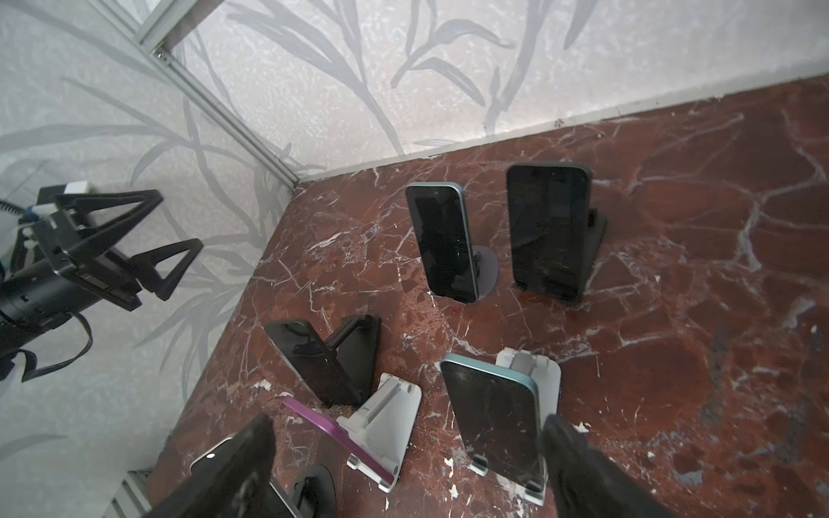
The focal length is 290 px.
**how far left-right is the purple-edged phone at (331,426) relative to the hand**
About 58 mm to the left, I think.

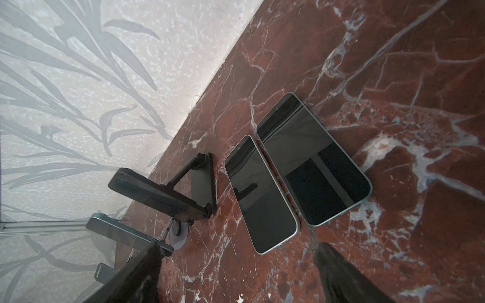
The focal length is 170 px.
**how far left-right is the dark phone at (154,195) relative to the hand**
About 119 mm to the left, I think.

